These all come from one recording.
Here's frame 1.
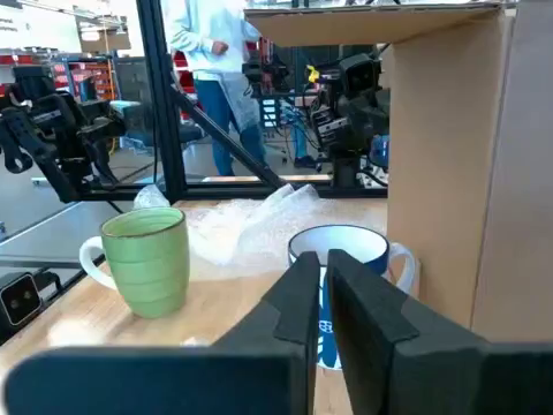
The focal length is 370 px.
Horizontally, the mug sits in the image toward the left.
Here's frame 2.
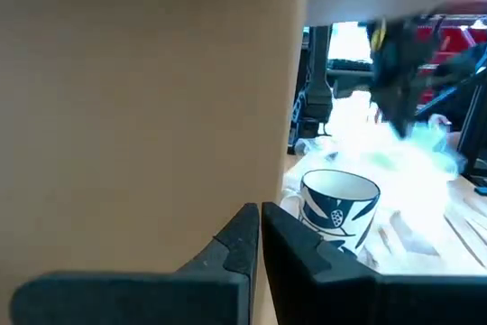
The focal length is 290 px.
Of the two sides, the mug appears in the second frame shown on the right.
